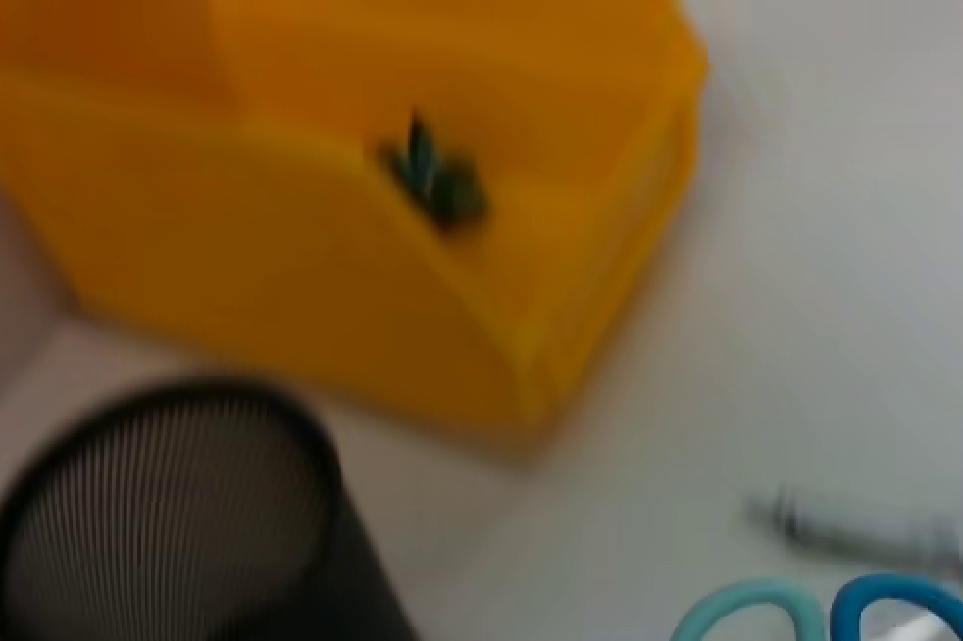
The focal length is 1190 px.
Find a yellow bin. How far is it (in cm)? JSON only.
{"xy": [350, 295], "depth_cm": 35.3}
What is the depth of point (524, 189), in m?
0.458
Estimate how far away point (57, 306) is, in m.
0.456
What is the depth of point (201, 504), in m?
0.316
